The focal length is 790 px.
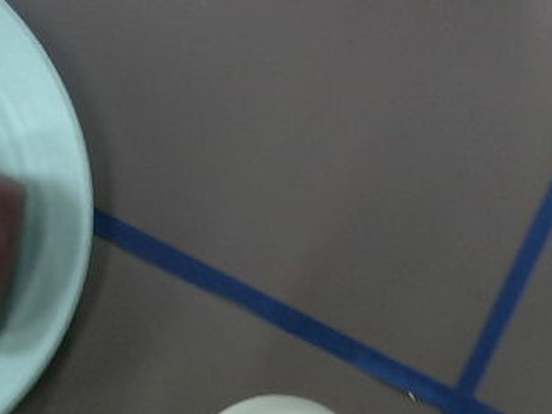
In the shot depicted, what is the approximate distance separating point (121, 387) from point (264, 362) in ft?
0.188

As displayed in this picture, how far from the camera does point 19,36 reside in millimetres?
268

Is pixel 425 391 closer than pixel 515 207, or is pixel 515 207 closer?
pixel 425 391

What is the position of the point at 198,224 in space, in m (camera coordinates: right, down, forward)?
(-0.030, 0.007, 0.304)

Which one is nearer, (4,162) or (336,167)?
(4,162)

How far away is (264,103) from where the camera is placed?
1.048 feet

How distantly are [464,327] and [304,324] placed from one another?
0.072 m

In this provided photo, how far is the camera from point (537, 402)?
1.134ft

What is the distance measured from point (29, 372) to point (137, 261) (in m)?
0.058

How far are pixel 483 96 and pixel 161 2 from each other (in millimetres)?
143

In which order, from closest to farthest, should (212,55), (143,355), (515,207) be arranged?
(143,355) → (212,55) → (515,207)

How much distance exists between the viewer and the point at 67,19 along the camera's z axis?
29.7 cm

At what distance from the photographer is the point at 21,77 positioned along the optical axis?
0.898ft

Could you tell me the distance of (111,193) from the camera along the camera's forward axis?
0.293 meters

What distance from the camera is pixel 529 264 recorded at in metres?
0.352

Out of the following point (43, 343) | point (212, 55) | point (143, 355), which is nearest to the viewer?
point (43, 343)

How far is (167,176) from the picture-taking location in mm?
302

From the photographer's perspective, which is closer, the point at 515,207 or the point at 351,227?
the point at 351,227

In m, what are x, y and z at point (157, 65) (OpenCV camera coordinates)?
(-0.046, -0.054, 0.306)

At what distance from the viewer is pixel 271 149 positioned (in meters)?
0.318

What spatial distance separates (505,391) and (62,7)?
0.784ft

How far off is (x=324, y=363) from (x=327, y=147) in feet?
0.287

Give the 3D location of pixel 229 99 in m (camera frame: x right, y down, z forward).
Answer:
(-0.019, -0.042, 0.314)
